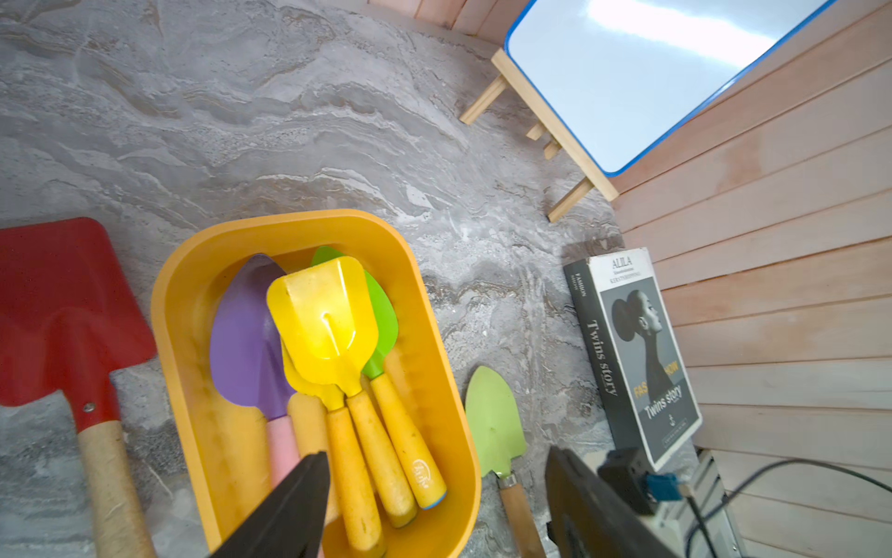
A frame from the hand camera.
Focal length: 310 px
Question: Tell me the distance between the camera and the storage box at (639, 370). Give it in centimetres.
Answer: 42.7 cm

Question: Distance between end-effector fingertips and the yellow handle at (416, 460) in centimetres?
Answer: 16.9 cm

Question: gripper has to go right for the purple shovel at (246, 345)?
Answer: no

Question: Is the storage box at (639, 370) right of the gripper or left of it?
Answer: right

Question: Please tell me the depth of the purple shovel at (246, 345) as seen from the camera. Give it in centimetres.
Answer: 21.9 cm

